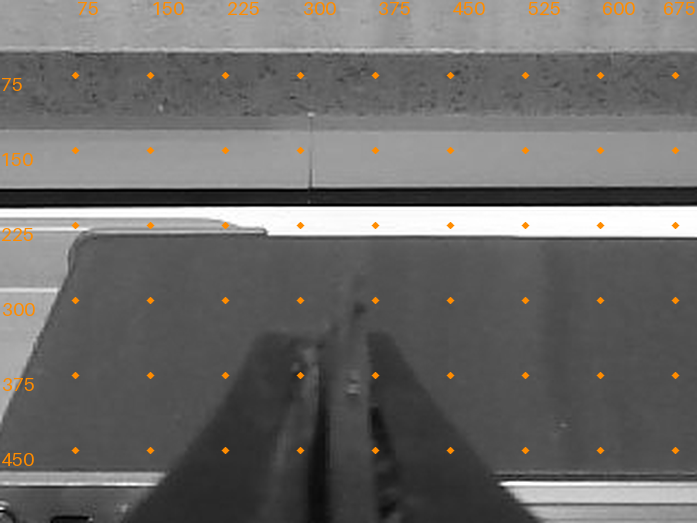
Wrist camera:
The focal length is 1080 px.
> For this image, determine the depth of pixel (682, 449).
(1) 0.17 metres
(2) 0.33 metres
(2)
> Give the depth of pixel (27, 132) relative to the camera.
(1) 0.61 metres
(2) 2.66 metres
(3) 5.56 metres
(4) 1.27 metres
(1)
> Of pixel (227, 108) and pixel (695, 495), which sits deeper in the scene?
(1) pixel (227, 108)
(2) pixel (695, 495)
(1)
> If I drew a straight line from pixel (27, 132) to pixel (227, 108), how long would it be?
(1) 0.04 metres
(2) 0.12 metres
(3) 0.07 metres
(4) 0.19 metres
(2)
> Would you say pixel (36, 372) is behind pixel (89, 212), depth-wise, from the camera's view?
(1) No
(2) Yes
(1)
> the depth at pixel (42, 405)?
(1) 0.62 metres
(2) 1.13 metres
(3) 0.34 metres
(3)
